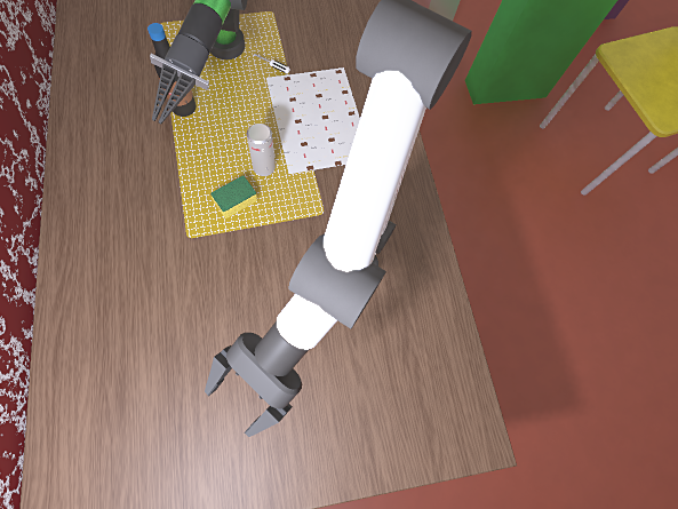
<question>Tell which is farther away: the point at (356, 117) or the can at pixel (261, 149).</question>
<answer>point at (356, 117)</answer>
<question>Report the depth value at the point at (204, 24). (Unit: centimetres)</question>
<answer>75.6</answer>
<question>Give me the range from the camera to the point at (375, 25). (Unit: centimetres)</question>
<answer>31.7</answer>
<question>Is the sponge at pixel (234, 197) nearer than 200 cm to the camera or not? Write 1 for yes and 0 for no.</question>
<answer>1</answer>
